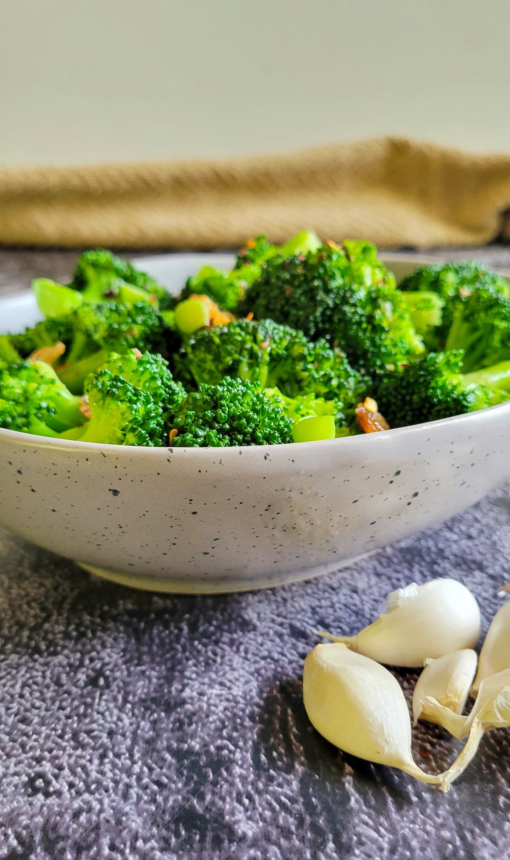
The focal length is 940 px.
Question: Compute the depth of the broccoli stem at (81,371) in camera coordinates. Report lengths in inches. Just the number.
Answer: 10.7

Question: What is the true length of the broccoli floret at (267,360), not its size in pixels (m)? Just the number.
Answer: 0.048

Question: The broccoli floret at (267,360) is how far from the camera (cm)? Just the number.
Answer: 24.5

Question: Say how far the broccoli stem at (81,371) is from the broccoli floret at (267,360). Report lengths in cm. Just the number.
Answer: 6.0

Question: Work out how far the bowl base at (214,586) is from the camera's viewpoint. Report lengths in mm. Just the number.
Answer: 240

